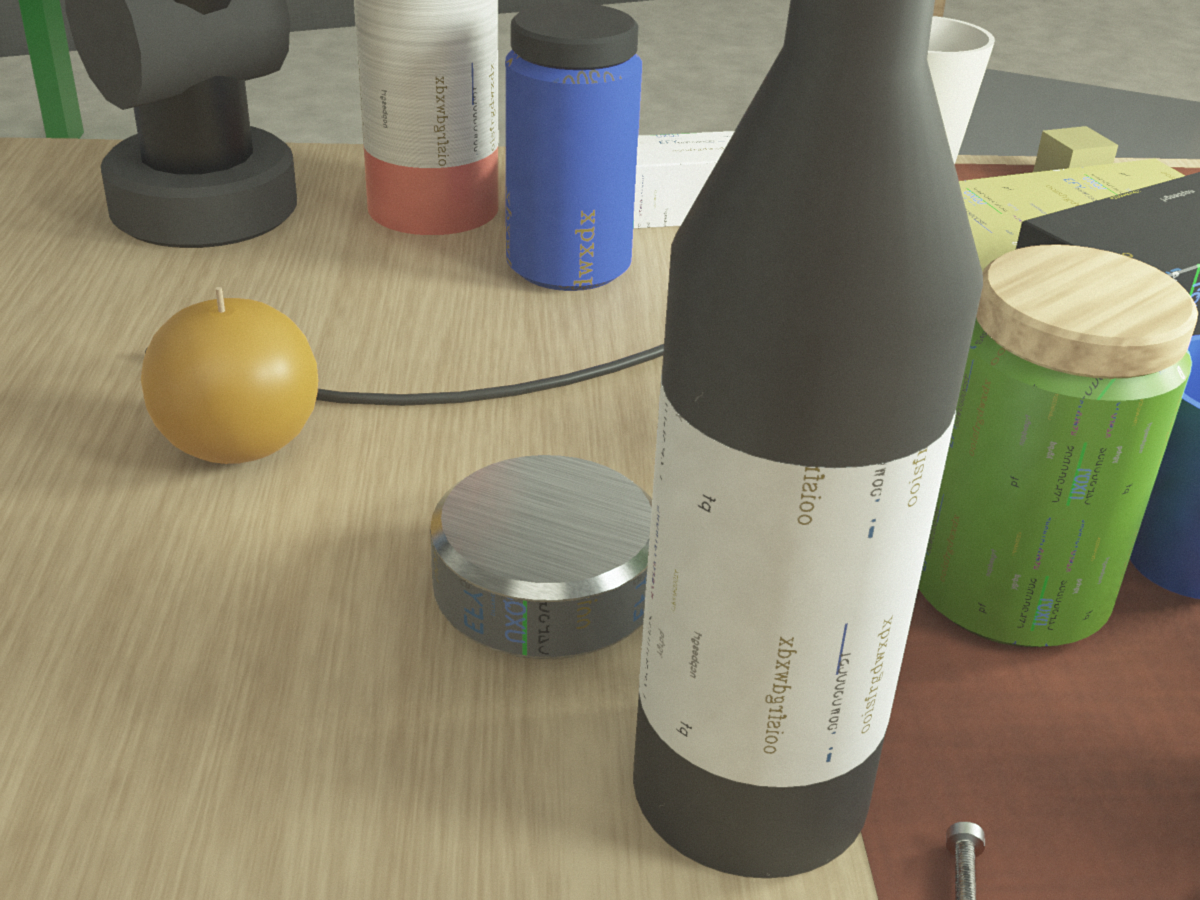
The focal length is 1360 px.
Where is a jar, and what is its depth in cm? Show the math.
Pixel: (571, 144)
Edges: (506, 146), (637, 146)
Size in the image = 637 - 506 = 131 px
Actual size: about 6.6 cm
Depth = focal length * actual size / size in the image = 1360 * 6.6 / 131 = 68.5 cm
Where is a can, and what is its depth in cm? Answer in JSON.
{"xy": [542, 556], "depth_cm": 47.4}
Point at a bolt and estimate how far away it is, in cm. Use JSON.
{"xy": [965, 855], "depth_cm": 40.6}
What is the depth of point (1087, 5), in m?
3.764
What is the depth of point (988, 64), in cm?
331.0
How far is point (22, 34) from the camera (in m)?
3.089
